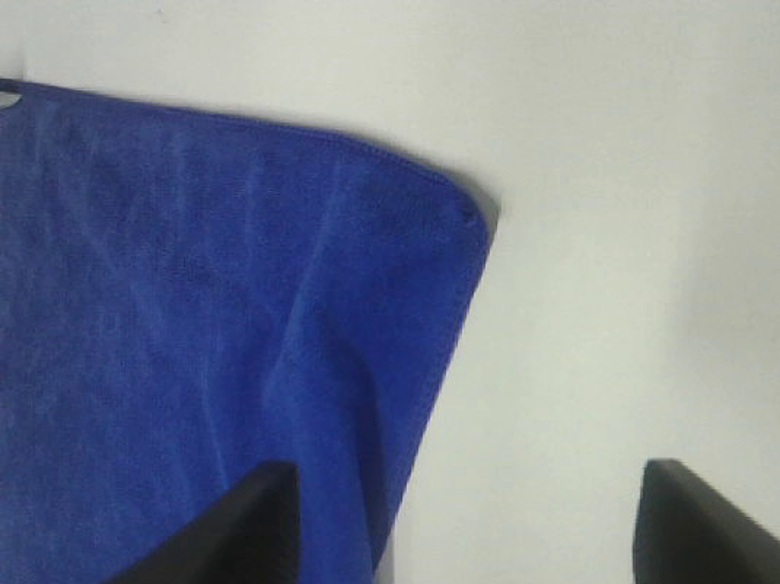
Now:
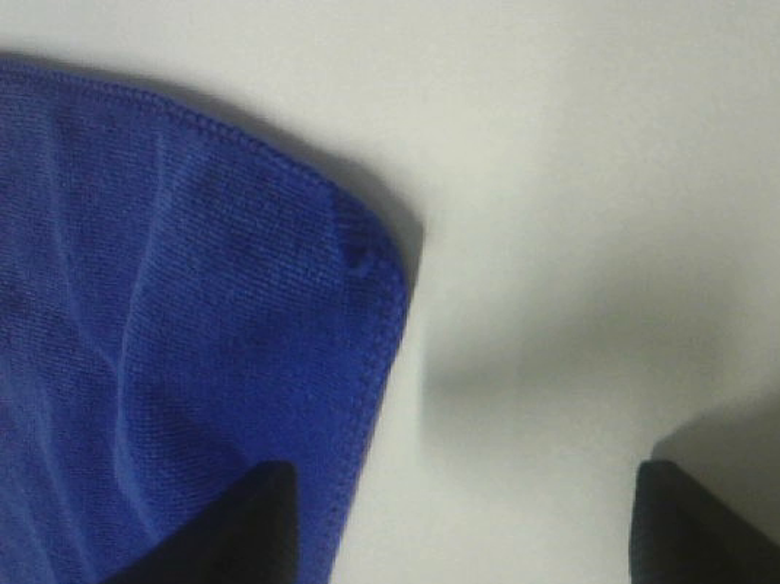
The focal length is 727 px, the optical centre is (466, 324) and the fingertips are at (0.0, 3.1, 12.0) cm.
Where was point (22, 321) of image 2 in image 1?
[209, 289]
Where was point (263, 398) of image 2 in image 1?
[388, 320]
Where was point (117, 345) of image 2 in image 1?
[282, 299]
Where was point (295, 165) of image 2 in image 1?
[428, 172]
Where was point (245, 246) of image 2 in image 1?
[393, 221]
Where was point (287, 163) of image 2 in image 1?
[424, 171]
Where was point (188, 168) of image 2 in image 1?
[357, 178]
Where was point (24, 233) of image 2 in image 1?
[218, 229]
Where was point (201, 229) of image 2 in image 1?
[365, 212]
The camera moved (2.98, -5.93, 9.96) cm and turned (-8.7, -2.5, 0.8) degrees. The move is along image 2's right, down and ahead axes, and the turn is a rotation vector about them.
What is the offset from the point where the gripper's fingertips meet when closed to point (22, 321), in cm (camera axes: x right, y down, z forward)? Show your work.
Same point in image 1: (209, 289)
Lens distortion: small
Corrected for the turn = (209, 289) rotated by (8.7, 2.5, -0.8) degrees = (239, 181)
Disparity in x = 239 − 22 = 217 px
Pixels from centre = 239 − 466 = -227 px
Depth = (focal length × move right − pixels from centre × move ahead) / disparity = (727 × 2.98 − (-227) × 9.96) / 217 = (2166.46 − (-2260.92)) / 217 = 4427.38 / 217 = 20.4 cm
Right of the camera ≈ -12.3 cm
Down from the camera ≈ -0.1 cm
From the fingertips = (right, down, depth) − fingertips = (-12.3, -0.1, 20.4) − (0.0, 3.1, 12.0) = (-12.3, -3.2, 8.4) cm
Would the fingertips close on that exact spot? no
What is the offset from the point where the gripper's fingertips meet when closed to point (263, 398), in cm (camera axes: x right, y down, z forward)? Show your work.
Same point in image 1: (388, 320)
Lens distortion: small
Corrected for the turn = (388, 320) rotated by (8.7, 2.5, -0.8) degrees = (418, 210)
Disparity in y = 210 − 398 = -188 px
Pixels from centre = 210 − 324 = -114 px
Depth = (focal length × move down − pixels from centre × move ahead) / disparity = (727 × (-5.93) − (-114) × 9.96) / (-188) = (-4311.11 − (-1135.44)) / (-188) = -3175.67 / (-188) = 16.9 cm
Right of the camera = (x − centre x) × depth / focal length = (263 − 466) × 16.9 / 727 = -4.7 cm
Down from the camera = (y − centre y) × depth / focal length = (398 − 324) × 16.9 / 727 = 1.7 cm
From the fingertips = (right, down, depth) − fingertips = (-4.7, 1.7, 16.9) − (0.0, 3.1, 12.0) = (-4.7, -1.4, 4.9) cm
Would the fingertips close on that exact spot? no
